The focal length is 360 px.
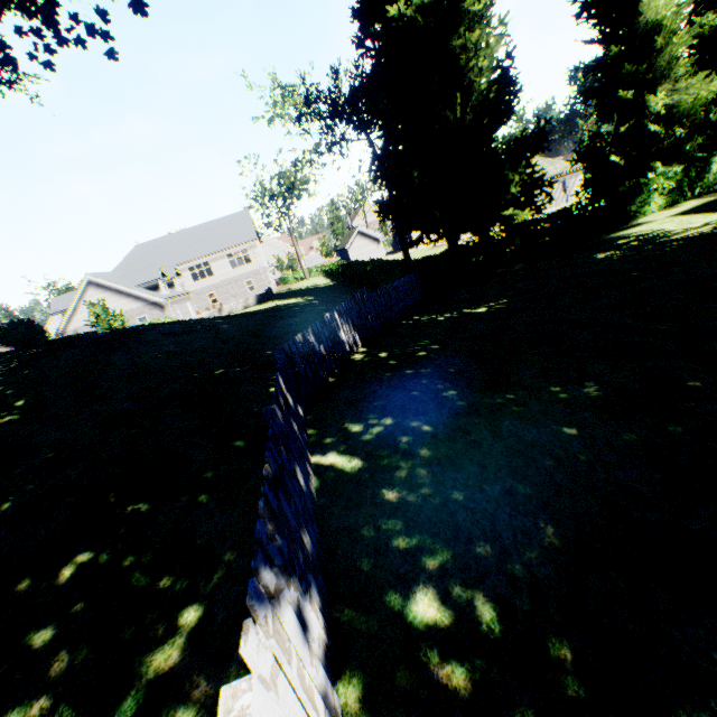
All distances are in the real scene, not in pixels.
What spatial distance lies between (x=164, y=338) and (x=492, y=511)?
42.2 feet

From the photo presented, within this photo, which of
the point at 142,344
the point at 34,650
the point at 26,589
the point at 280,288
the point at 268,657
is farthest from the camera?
the point at 280,288

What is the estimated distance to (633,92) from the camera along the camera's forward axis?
19.3 m

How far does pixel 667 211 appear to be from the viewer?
18.6m

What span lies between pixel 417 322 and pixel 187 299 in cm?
3960

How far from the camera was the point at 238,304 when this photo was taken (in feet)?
123

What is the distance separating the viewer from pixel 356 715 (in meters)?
2.20

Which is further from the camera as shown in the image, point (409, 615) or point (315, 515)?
point (315, 515)

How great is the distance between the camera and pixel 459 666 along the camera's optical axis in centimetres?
238

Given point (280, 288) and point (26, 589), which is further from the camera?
point (280, 288)

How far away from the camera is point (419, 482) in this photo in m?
3.99

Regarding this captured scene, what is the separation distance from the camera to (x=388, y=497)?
12.6 ft

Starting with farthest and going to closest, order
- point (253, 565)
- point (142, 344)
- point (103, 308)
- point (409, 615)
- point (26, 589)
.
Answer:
point (103, 308) → point (142, 344) → point (26, 589) → point (409, 615) → point (253, 565)

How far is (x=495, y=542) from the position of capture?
3146 mm

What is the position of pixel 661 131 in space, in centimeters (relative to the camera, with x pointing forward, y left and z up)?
(1775, -1500, 1123)

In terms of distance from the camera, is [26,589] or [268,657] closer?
[268,657]

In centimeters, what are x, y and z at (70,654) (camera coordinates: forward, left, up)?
(294, 237, -243)

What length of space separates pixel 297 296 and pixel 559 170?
37.3m

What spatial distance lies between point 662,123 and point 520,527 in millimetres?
25237

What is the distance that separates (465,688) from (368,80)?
2989 centimetres

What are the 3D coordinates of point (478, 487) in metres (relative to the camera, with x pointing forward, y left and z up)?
(3.75, -1.26, -1.35)

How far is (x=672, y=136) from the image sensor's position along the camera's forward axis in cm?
1839

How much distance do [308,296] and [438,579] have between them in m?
31.5
